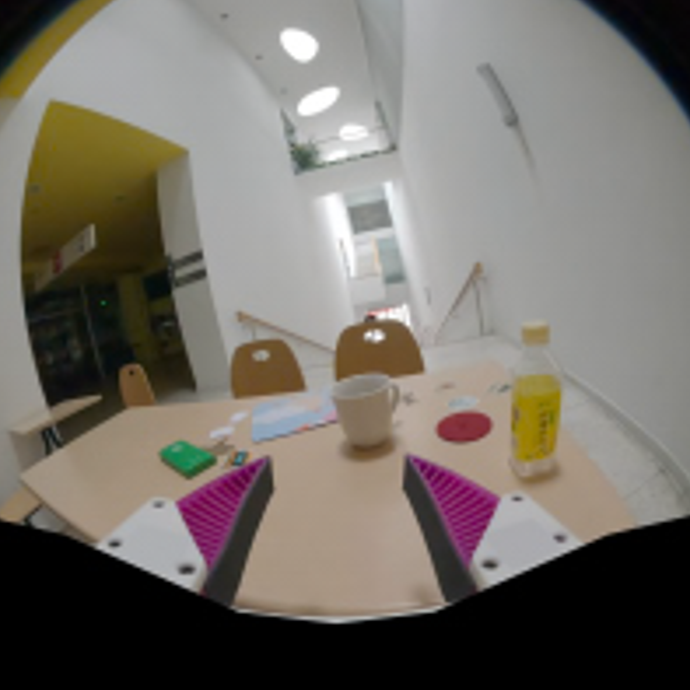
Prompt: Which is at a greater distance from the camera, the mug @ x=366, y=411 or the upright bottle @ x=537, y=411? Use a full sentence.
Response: In this photo, of the mug @ x=366, y=411 and the upright bottle @ x=537, y=411, the more distant one is the mug.

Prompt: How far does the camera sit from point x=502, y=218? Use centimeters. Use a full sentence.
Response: The depth of point x=502, y=218 is 253.3 centimeters.

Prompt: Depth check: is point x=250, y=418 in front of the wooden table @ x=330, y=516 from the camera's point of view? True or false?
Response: False

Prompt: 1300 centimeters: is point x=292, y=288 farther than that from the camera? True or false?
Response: False

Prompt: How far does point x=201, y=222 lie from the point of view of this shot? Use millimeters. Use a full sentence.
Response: Point x=201, y=222 is at a depth of 3381 millimeters.

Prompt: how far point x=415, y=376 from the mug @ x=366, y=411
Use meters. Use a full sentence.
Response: The direct distance between point x=415, y=376 and the mug @ x=366, y=411 works out to 0.329 meters.

